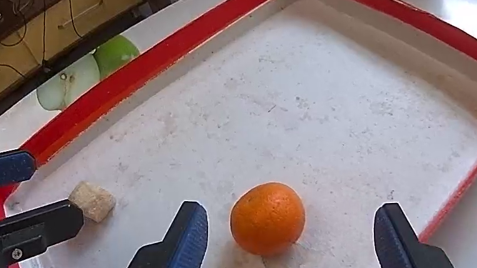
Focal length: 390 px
The breadth of the orange at x=269, y=215 is about 4 centimetres.
